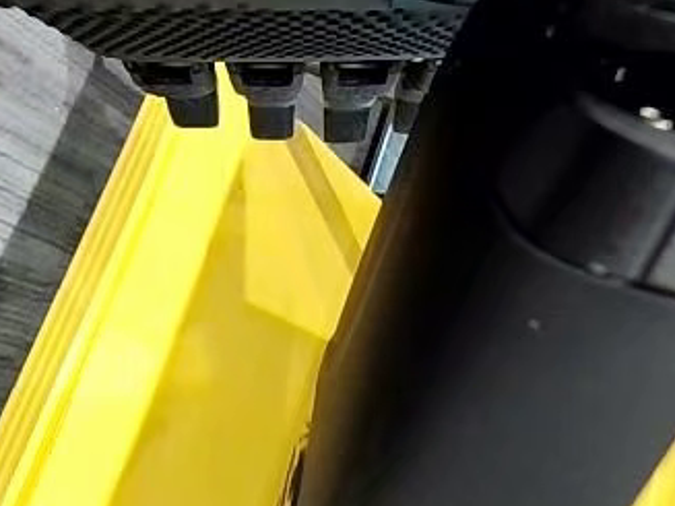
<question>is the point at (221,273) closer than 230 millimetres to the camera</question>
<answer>No</answer>
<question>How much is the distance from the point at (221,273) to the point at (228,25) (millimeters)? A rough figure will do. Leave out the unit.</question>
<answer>494</answer>
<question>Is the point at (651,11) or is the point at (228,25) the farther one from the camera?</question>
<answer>point at (228,25)</answer>
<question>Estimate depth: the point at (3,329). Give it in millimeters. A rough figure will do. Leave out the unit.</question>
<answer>654</answer>
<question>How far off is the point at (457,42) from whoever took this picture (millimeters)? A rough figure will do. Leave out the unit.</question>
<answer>62</answer>
